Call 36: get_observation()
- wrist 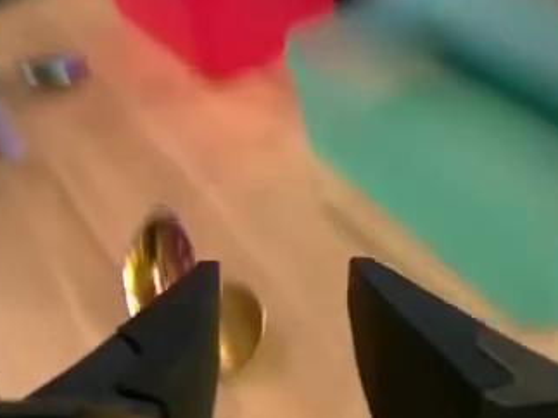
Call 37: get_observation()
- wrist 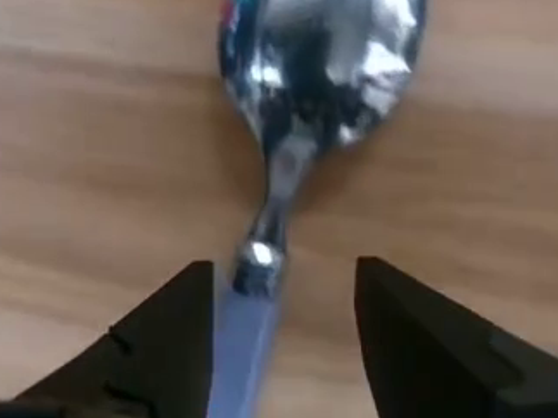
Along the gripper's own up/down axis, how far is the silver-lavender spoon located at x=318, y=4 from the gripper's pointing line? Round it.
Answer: A correction of 5 centimetres up.
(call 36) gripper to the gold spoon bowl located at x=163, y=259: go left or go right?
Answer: Confirmed: left.
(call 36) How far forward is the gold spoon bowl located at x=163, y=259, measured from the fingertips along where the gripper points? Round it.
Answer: Something like 14 centimetres.
